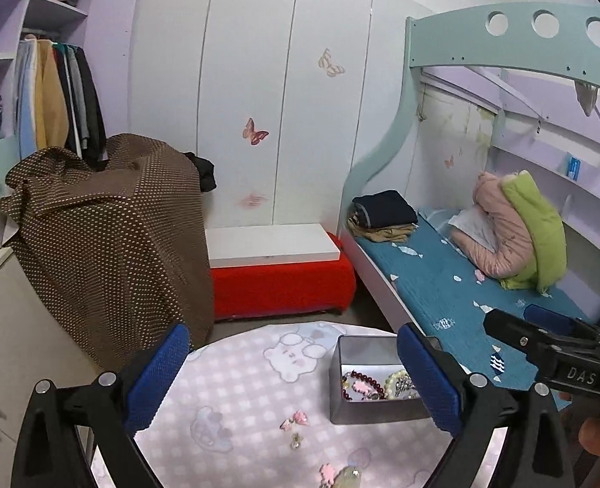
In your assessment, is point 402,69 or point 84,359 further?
point 402,69

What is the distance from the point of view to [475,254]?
1.14 meters

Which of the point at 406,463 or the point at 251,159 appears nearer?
the point at 406,463

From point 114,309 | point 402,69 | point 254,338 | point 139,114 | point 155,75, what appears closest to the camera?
point 254,338

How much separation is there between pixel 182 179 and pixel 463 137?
1668 millimetres

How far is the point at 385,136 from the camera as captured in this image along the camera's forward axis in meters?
1.30

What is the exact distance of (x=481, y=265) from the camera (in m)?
1.10

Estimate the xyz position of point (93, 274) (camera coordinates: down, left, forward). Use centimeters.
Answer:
(7.3, 52.0, 51.0)

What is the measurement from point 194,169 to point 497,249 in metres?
1.39

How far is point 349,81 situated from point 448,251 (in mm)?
1014

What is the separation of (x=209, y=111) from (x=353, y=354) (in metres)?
1.16

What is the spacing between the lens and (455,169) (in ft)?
4.92

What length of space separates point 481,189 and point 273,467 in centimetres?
148.8

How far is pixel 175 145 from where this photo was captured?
1.09 meters

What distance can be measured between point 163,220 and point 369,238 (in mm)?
948

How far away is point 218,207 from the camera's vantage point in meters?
1.30

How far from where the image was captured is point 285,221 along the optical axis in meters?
1.43

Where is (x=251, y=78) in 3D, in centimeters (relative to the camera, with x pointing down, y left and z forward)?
(-76.4, 21.8, 102.3)

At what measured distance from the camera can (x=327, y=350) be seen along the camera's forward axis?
1.189 ft

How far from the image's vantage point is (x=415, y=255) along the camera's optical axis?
1.18 m

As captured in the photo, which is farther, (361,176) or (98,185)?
(361,176)

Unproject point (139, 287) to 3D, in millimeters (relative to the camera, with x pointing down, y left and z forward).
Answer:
(101, 377, 531)

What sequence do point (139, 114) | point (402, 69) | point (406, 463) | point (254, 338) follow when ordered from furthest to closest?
1. point (402, 69)
2. point (139, 114)
3. point (254, 338)
4. point (406, 463)
